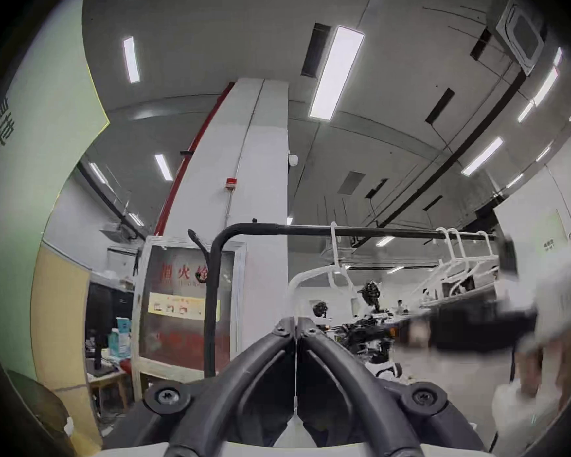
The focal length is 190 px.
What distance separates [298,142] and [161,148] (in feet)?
10.592

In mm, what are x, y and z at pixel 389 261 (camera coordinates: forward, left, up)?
(6081, -3834, -1185)

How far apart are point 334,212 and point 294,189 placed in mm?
1454

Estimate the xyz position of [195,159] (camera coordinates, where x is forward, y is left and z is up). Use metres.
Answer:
(1.673, 0.910, 0.703)

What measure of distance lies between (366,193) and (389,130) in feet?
5.859

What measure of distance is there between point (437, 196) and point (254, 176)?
5761mm

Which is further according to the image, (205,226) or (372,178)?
(372,178)

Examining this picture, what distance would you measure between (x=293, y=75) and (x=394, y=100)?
210.2 centimetres

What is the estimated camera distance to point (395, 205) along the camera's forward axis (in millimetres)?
4794

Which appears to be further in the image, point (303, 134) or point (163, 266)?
point (303, 134)

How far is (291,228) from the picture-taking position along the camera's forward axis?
14.68 inches

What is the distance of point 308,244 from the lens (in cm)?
609.3

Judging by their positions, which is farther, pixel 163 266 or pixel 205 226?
pixel 205 226

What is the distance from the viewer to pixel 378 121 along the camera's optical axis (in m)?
3.382

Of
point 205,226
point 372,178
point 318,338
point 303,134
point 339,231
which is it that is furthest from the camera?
point 372,178

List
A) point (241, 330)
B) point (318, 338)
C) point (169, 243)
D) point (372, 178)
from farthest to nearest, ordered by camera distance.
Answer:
1. point (372, 178)
2. point (169, 243)
3. point (241, 330)
4. point (318, 338)

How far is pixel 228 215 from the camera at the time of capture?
1.422 m

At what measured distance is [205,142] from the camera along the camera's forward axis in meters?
1.812

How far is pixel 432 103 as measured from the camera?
2.601 meters

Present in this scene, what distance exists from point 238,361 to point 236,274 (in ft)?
3.315

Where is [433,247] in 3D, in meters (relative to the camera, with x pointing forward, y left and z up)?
(5.489, -5.487, -0.639)

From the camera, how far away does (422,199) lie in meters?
4.670

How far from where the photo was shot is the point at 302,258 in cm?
628.1
